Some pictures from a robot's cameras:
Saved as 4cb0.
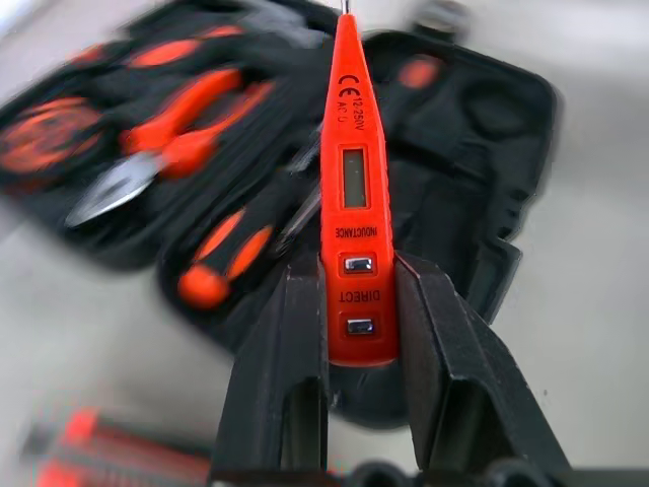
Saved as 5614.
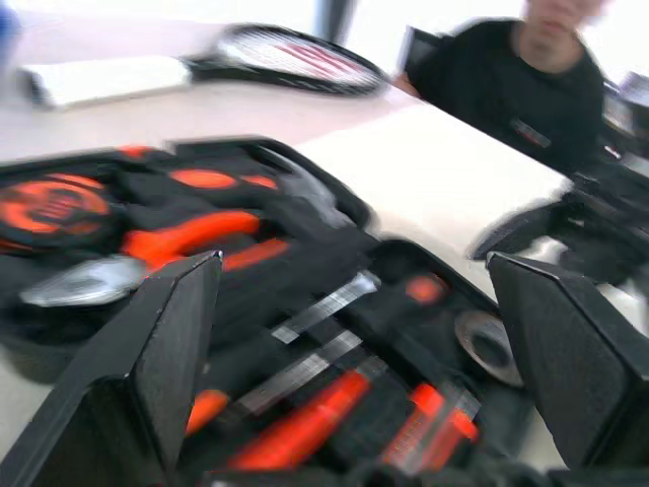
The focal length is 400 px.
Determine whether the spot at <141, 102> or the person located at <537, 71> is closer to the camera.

the spot at <141, 102>

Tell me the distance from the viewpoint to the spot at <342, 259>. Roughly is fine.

26 centimetres

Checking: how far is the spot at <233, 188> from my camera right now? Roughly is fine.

28 centimetres

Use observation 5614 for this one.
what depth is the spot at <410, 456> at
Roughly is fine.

18 centimetres

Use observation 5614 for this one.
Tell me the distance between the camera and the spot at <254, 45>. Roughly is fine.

59 centimetres

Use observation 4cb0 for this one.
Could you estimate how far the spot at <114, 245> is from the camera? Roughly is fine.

19 centimetres

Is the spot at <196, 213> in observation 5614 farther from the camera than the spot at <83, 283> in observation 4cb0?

yep

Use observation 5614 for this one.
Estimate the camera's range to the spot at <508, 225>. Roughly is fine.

26 centimetres

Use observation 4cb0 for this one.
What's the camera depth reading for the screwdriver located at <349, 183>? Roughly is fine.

10 centimetres

